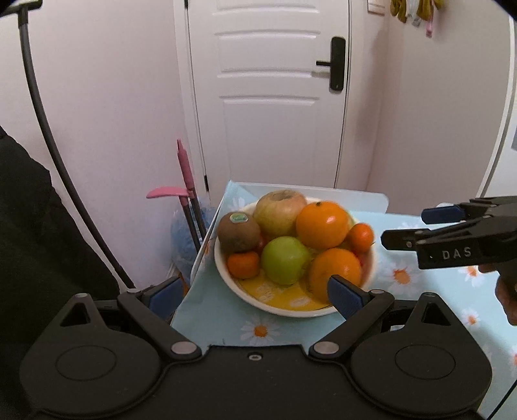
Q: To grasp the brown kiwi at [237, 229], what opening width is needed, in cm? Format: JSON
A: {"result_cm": 4.9}
